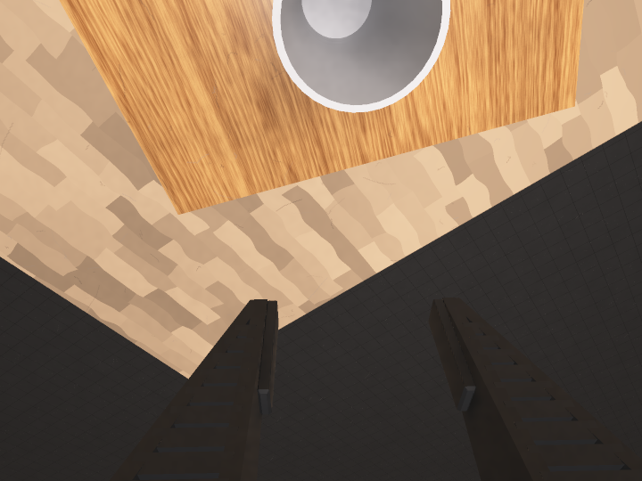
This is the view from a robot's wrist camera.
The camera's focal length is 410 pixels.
How far off is the cup near x=358, y=48 from whoever took this picture?
Answer: 225 millimetres.
Tell me the distance between the camera and the spot at pixel x=294, y=206.
Answer: 317 millimetres.
How far is the spot at pixel x=570, y=232 from the cup near x=358, y=48?
Answer: 1109 millimetres.
